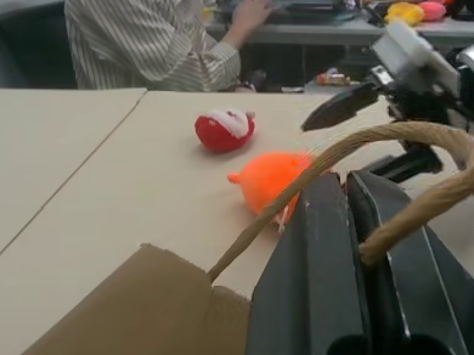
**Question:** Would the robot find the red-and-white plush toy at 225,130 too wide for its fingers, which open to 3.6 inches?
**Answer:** no

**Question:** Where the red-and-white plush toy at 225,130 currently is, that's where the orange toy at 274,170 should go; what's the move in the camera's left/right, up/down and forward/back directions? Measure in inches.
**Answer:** 2.3 inches to the left, 1.6 inches up, 3.8 inches forward

